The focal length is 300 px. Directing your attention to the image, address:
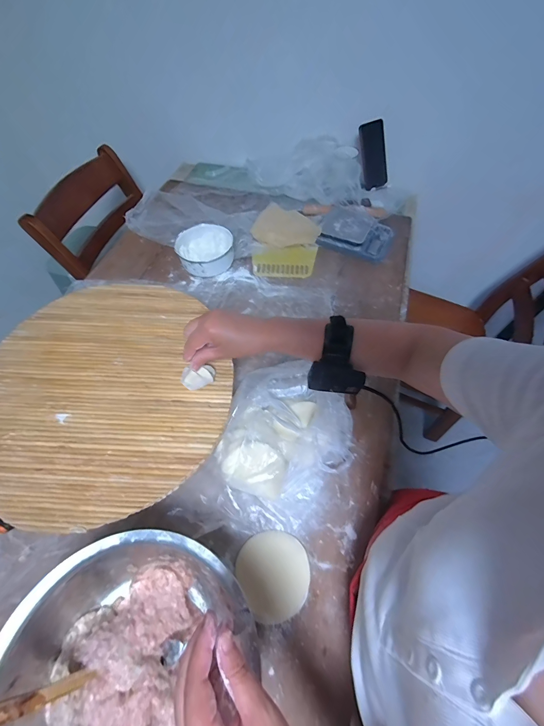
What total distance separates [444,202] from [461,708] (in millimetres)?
1101

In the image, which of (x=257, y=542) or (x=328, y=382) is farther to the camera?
(x=257, y=542)

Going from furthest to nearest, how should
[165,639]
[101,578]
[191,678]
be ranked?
[101,578], [165,639], [191,678]

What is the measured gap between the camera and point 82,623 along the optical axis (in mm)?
388

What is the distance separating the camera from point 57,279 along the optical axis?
1217 millimetres

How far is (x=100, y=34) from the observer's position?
110.5 cm

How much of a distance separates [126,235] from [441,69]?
789 millimetres

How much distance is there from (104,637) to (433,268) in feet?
4.343

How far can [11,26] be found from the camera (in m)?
1.076

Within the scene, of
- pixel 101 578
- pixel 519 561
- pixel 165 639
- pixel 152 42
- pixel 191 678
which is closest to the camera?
pixel 519 561

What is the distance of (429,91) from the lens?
645 mm

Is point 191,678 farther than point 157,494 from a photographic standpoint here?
No

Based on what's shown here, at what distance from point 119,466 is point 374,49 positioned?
99.0 cm

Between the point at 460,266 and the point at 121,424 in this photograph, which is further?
the point at 460,266

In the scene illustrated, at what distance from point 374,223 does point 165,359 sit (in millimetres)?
666

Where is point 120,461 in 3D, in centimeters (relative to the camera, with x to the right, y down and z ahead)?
(-21.0, 13.7, 42.2)

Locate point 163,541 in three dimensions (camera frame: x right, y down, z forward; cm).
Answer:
(-13.2, 21.7, 37.0)

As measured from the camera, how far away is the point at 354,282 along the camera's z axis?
739 mm

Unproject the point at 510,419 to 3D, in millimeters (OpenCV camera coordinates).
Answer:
(190, 45, 242)

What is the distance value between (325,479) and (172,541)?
25.2cm

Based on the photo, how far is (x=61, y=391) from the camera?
47.6 centimetres

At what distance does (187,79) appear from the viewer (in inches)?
45.23

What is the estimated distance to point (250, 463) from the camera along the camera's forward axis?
1.519ft
